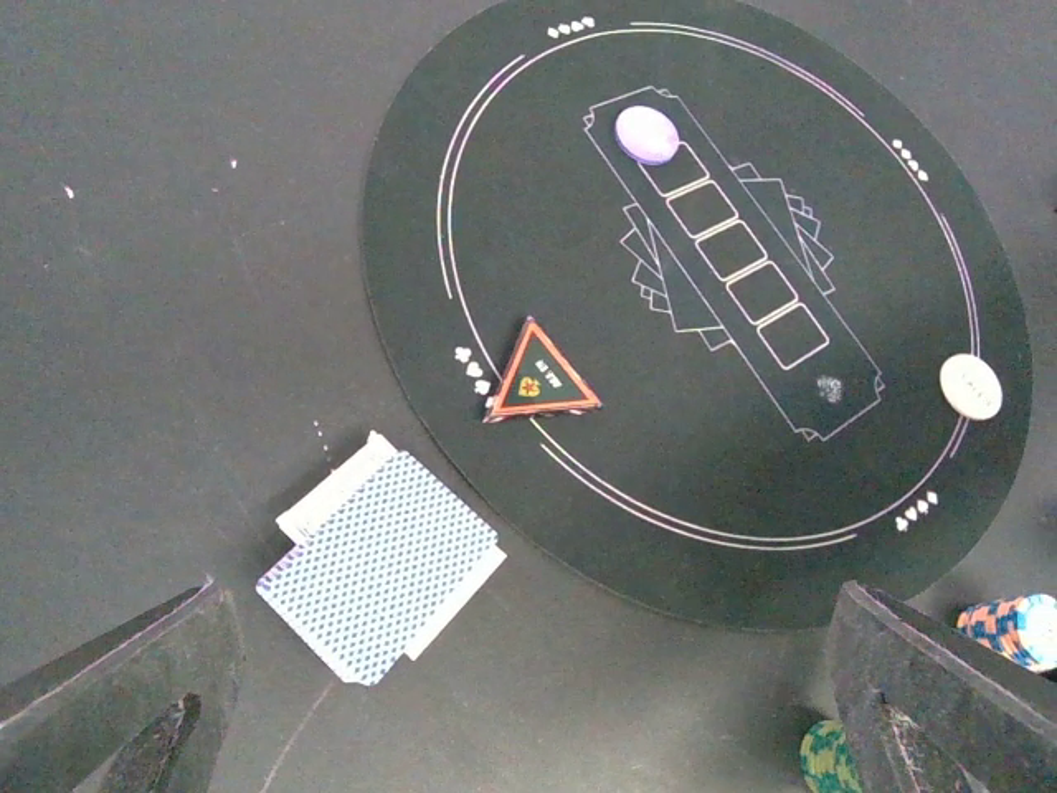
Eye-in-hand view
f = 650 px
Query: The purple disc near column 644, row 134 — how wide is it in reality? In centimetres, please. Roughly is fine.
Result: ~5 centimetres
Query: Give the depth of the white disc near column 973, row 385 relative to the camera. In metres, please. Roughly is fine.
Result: ~0.45 metres
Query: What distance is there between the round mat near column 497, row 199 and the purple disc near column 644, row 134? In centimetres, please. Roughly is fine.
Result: ~12 centimetres
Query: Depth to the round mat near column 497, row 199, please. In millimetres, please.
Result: ~408 millimetres
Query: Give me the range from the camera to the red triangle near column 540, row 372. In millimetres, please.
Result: ~365 millimetres
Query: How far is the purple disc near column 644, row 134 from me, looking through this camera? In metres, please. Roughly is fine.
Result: ~0.45 metres
